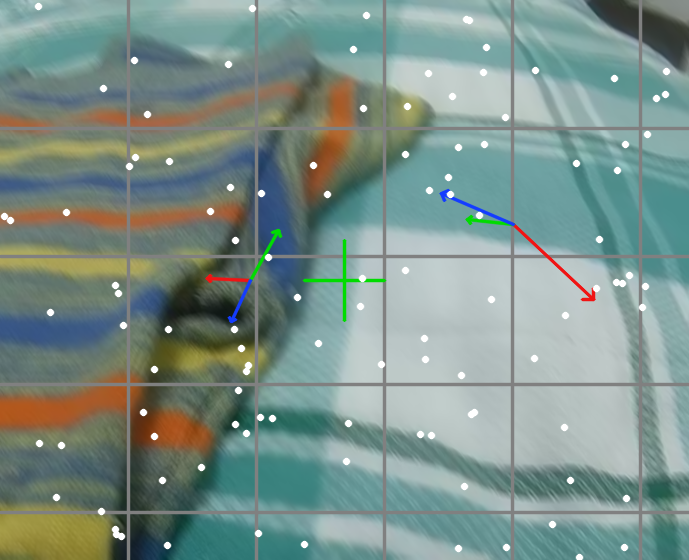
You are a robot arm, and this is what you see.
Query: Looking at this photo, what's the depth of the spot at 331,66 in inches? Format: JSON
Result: {"estimate_in": 11.7}
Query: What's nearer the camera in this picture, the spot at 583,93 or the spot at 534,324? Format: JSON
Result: {"estimate": "spot at 534,324"}
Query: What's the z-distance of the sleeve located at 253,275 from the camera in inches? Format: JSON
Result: {"estimate_in": 6.2}
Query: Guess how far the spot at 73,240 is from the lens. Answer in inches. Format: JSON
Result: {"estimate_in": 6.3}
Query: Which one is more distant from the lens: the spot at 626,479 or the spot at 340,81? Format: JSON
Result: {"estimate": "spot at 340,81"}
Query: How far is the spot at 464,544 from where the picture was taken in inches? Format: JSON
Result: {"estimate_in": 4.0}
